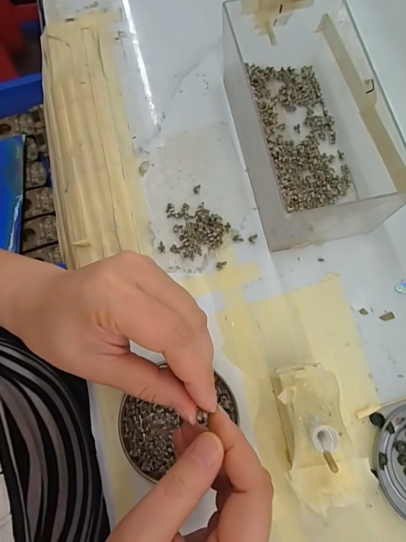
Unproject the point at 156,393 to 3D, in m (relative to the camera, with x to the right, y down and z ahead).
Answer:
(-0.023, 0.061, 0.175)

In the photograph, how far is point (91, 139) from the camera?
304mm

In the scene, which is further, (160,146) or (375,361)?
(160,146)

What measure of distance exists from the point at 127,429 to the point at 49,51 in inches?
13.93

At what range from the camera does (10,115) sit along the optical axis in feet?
2.136

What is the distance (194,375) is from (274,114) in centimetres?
24.7

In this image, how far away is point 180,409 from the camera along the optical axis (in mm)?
172

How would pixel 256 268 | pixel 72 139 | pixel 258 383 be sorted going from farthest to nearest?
pixel 72 139
pixel 256 268
pixel 258 383

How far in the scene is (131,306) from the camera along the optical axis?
0.158 metres

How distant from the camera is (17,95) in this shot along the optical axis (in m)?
0.632

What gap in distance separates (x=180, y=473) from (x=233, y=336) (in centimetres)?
11.3

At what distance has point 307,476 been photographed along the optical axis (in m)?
0.201

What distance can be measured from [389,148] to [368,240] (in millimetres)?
73

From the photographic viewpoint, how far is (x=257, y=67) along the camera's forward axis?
0.312 metres

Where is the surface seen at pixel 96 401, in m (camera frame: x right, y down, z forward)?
(-0.075, 0.092, 0.248)

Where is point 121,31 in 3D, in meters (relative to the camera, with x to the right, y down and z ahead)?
(-0.080, -0.234, 0.350)

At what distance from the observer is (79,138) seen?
0.305 m

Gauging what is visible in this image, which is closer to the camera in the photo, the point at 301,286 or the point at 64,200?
the point at 301,286

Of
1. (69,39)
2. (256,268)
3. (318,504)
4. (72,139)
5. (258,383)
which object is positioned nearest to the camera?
(318,504)

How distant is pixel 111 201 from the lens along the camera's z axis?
0.293m

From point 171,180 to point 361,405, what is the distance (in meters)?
0.227

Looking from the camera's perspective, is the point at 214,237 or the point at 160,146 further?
the point at 160,146

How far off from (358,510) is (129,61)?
0.410 meters
